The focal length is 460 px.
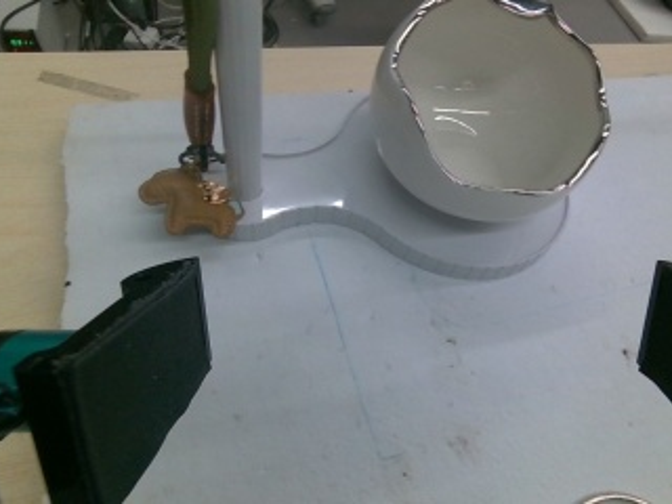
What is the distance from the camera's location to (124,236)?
266 mm

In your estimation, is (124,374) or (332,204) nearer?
(124,374)

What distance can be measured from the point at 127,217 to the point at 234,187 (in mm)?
64

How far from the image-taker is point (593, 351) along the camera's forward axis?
0.868ft

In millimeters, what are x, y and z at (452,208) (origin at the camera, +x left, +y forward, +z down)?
(-66, 251, -24)

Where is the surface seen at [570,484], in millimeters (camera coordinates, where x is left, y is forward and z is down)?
(-120, 222, 119)

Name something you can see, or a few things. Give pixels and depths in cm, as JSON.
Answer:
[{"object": "bowl", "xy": [479, 106], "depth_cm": 30.0}]

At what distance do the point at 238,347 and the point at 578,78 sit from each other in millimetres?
247

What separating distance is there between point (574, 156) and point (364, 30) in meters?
1.45

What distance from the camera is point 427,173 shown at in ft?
0.77

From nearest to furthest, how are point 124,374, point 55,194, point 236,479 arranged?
point 124,374 < point 236,479 < point 55,194

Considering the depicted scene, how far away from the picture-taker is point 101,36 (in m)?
1.28

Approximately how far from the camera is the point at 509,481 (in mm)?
220

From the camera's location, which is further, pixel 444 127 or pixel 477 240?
pixel 444 127

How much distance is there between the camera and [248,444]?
217mm

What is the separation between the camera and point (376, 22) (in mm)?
1557

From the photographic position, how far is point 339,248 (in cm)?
28.0

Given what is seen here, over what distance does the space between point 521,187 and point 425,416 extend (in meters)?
0.16
